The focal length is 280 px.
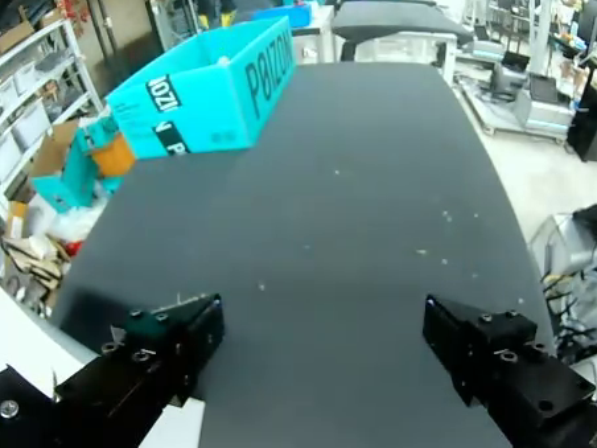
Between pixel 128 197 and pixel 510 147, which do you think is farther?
pixel 510 147

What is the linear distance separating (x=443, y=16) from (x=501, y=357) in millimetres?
1903

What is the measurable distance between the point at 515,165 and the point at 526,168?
80mm

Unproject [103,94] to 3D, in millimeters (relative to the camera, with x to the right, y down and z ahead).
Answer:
(-2018, -1240, 2086)

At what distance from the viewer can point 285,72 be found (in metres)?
0.603

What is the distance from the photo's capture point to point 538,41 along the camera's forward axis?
3.624ft

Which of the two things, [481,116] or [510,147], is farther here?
[481,116]

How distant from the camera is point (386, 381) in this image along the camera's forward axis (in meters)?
0.212

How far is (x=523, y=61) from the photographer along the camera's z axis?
4.748 feet

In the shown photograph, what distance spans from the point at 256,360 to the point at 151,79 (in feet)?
1.979

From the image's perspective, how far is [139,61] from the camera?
286.6cm

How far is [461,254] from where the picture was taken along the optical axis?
0.274 metres

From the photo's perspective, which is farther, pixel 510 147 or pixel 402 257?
pixel 510 147

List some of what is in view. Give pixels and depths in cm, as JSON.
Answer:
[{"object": "shoebox", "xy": [201, 89], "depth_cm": 37.8}]

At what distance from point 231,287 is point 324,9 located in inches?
79.72

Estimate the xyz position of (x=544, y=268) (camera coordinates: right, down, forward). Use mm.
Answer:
(926, 194, 746)

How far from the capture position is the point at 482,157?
0.362 m

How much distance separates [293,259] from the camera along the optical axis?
31.3cm
